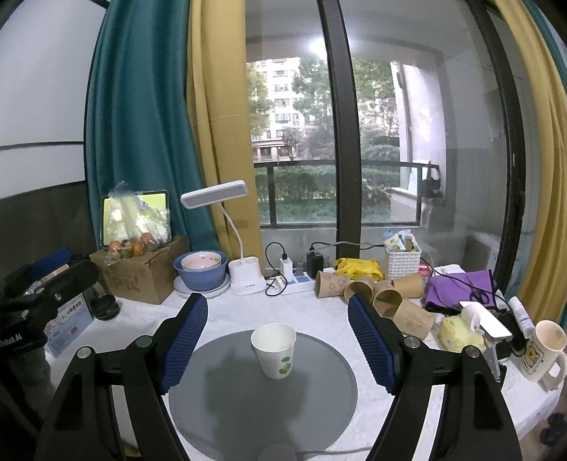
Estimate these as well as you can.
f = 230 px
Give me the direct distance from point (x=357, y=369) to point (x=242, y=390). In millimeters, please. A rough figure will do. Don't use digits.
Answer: two hundred three millimetres
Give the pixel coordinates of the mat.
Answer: (x=262, y=399)
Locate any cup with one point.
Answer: (x=275, y=349)
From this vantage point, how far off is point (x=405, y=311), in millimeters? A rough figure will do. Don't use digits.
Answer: three hundred ninety-two millimetres
